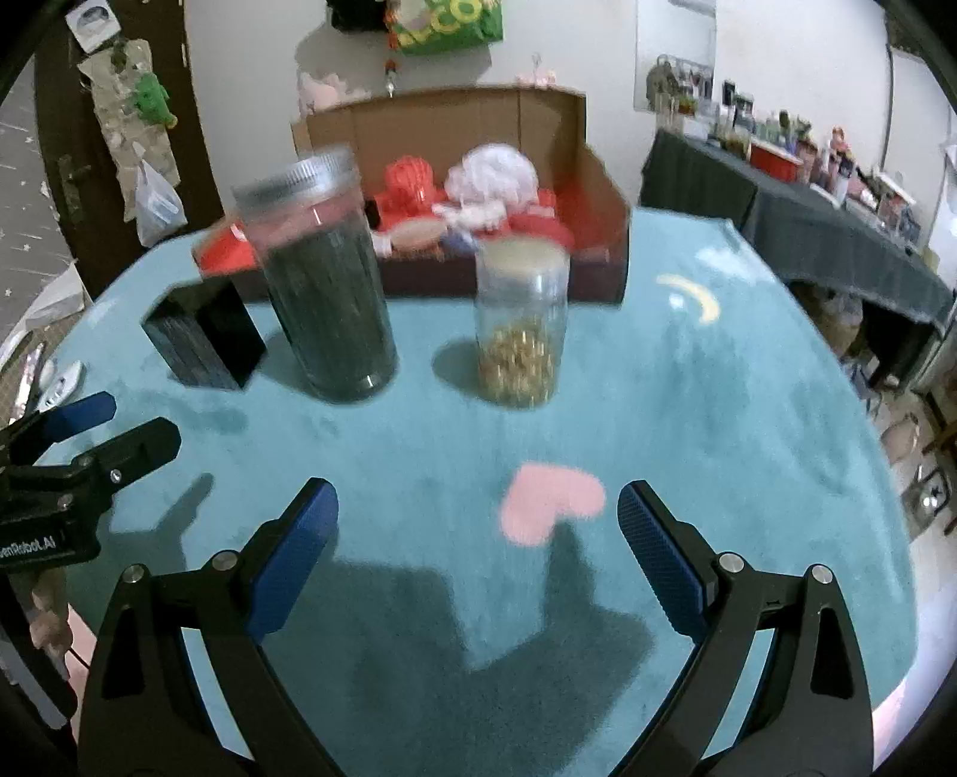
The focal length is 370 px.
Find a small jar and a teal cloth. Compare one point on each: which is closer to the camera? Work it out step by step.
Small jar: at (523, 274), depth ≈ 13.7 cm
Teal cloth: at (436, 646), depth ≈ 11.1 cm
Compare the depths: 11.1 < 13.7
Closer: teal cloth
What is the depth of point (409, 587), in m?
0.128
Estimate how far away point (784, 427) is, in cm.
16.4
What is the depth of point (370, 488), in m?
0.160
